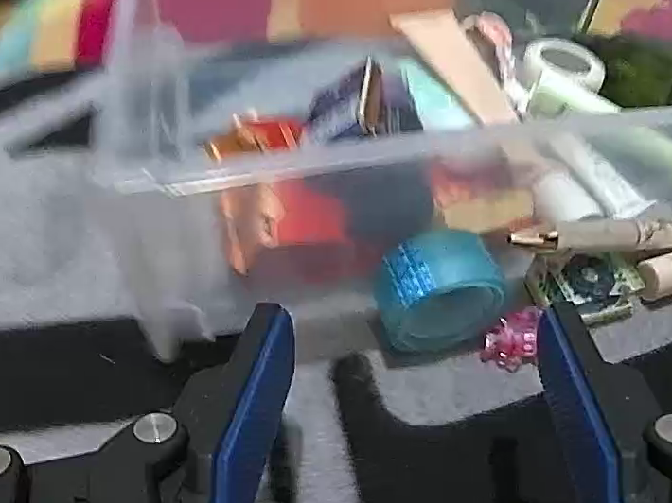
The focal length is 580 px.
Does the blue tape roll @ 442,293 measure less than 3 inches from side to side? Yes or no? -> Yes
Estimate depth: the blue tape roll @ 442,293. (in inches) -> 6.2 inches from the camera.
